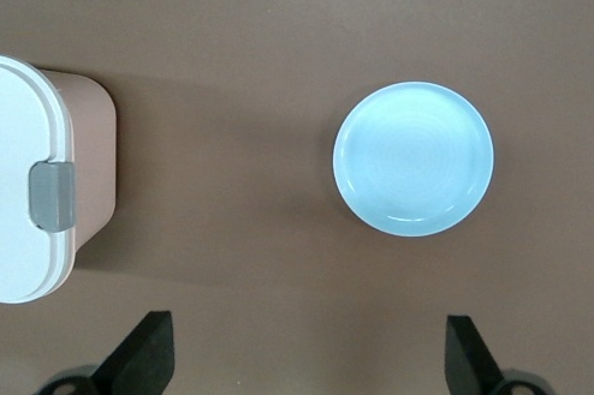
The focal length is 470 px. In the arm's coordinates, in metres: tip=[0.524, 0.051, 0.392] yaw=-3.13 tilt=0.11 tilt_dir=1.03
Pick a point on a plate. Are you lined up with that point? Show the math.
Plate: at (415, 148)
Where the gripper would land: (351, 139)
Offset right in the picture ≈ 0.075 m
Offset up in the picture ≈ -0.011 m
Picture right, in the arm's axes = (cos(yaw), sin(yaw)) = (cos(-3.13), sin(-3.13)) = (-1.000, -0.012)
Picture up, in the arm's axes = (-sin(yaw), cos(yaw)) = (0.012, -1.000)
Move = offset right × picture right + offset up × picture up = 0.075 × (-1.000, -0.012) + (-0.011) × (0.012, -1.000) = (-0.075, 0.010) m
Goal = tip + move = (0.524, 0.051) + (-0.075, 0.010) = (0.449, 0.061) m
Distance to move = √((-0.075)² + 0.010²) = 0.076 m
Lined up (within 0.02 m)? 0.076 ≥ 0.02, so no
